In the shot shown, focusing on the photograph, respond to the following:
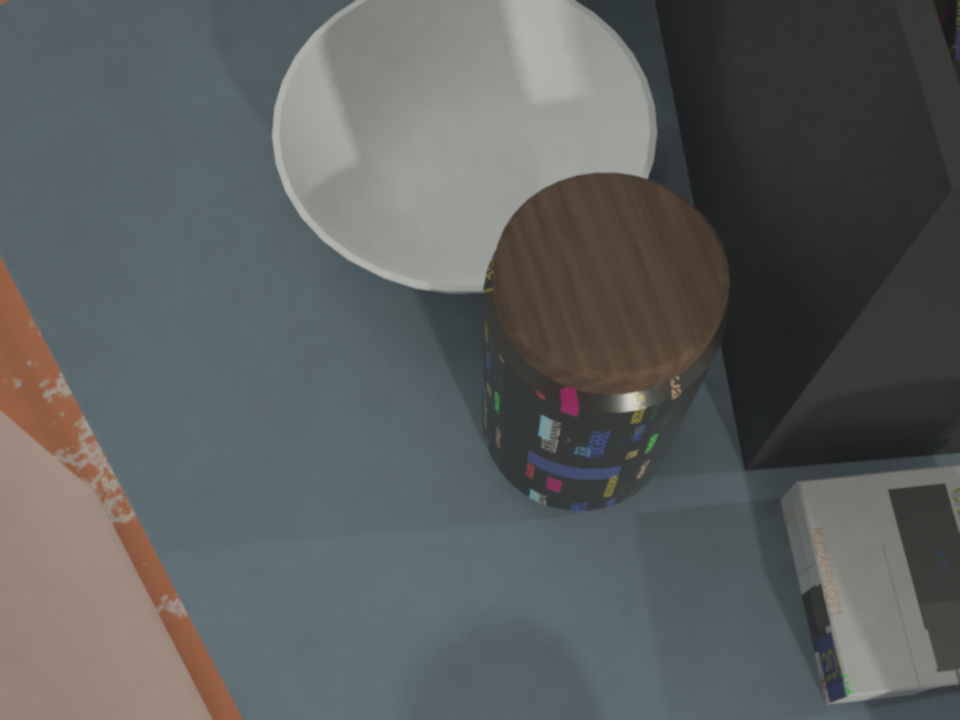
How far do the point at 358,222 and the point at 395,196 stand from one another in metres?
0.027

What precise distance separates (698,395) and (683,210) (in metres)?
0.144

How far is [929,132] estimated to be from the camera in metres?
0.265

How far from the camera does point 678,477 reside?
0.456m

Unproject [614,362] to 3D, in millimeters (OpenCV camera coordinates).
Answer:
(40, 1, 324)

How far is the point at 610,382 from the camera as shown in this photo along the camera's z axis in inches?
12.79

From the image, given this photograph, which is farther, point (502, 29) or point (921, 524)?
point (502, 29)

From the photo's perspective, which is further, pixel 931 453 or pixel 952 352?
pixel 931 453

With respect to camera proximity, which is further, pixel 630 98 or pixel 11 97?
pixel 11 97

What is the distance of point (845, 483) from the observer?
426 millimetres

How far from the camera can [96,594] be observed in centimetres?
84.0

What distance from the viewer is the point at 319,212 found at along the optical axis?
47.1 cm

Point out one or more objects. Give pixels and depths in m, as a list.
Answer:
- jar (597,335): 0.328 m

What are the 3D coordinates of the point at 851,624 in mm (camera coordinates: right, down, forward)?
(139, 99, 404)

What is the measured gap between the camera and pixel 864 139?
1.000ft

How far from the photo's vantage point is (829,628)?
407 mm

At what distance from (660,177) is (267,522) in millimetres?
243

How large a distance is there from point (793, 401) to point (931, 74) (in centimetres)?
14.5
